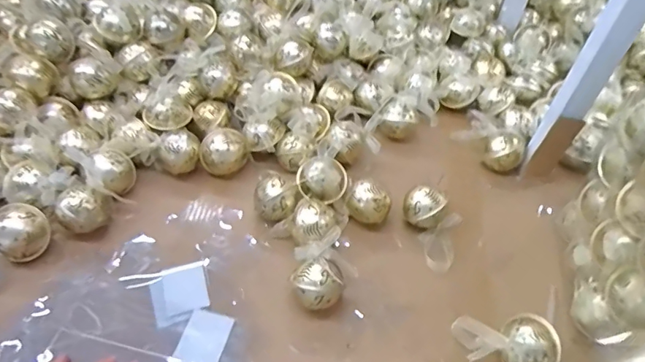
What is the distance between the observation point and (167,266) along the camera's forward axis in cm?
56.1

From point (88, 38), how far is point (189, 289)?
1.341 ft

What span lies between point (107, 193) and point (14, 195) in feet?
0.336

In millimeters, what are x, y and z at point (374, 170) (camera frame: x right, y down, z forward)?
(72, -15, 663)

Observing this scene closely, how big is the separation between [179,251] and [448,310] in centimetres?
31.6

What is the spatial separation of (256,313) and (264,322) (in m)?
0.015

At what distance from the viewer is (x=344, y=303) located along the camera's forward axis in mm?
526

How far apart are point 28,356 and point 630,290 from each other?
0.574 metres

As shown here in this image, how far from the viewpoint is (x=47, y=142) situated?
606mm

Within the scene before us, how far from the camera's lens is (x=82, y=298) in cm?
51.9

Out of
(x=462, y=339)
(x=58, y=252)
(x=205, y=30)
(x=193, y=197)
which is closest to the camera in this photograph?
(x=462, y=339)

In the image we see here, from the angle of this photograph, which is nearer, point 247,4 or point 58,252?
point 58,252

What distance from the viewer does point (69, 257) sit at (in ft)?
1.834

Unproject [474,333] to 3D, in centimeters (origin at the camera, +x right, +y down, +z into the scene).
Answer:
(15.1, 15.1, 47.6)

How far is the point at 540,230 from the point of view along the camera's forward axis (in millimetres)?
617

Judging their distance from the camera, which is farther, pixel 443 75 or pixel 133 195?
pixel 443 75

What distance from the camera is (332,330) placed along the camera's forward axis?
20.05 inches

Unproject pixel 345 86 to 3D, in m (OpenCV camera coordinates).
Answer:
(0.034, -0.141, 0.711)

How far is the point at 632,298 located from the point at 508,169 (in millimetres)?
254

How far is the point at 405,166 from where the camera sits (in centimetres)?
67.5

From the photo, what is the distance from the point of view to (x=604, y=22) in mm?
487

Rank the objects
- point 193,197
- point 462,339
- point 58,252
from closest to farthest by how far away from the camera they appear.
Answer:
point 462,339 < point 58,252 < point 193,197

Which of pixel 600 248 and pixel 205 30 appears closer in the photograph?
pixel 600 248
